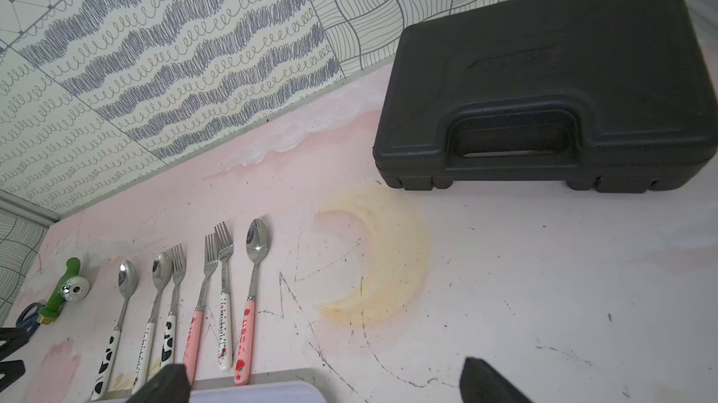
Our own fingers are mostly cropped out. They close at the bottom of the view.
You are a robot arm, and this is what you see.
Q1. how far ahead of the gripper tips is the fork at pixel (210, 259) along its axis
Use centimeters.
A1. 28.3 centimeters

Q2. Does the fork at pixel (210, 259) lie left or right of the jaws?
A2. left

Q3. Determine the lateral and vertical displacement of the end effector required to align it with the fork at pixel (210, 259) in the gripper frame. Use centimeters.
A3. left by 15.8 centimeters / down by 16.1 centimeters

